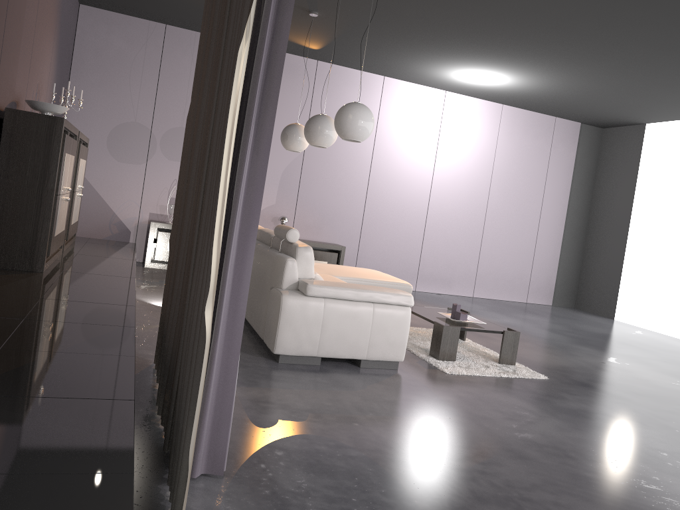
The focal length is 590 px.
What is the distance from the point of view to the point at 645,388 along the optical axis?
15.1 feet

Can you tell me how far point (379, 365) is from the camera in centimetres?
400

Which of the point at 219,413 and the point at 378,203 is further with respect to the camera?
the point at 378,203

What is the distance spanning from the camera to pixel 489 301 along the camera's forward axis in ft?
29.3

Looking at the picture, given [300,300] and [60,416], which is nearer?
[60,416]

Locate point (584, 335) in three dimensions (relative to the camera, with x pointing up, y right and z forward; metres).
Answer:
(-1.29, 2.88, 6.94)

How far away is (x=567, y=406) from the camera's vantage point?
3.78 meters

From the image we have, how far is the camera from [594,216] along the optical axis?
9.61 metres

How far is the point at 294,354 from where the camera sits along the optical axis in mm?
3780

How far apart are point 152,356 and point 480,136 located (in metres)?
6.66

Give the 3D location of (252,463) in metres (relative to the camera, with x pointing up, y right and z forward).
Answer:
(-0.93, -0.34, 2.29)

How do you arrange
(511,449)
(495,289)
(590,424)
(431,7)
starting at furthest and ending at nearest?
(495,289) → (431,7) → (590,424) → (511,449)

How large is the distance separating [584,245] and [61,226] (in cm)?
807

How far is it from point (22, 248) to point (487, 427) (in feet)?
10.5

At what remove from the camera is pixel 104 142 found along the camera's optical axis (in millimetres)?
7213

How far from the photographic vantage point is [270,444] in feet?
8.20

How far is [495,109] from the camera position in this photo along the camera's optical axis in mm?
8965

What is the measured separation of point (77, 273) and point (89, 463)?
9.93 ft

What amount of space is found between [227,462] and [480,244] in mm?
7295

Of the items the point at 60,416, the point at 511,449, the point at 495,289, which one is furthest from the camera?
the point at 495,289

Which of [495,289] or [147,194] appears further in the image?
[495,289]

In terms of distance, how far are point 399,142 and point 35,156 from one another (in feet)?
17.8

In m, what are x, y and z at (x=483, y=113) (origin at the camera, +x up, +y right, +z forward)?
(1.70, 2.18, 8.91)
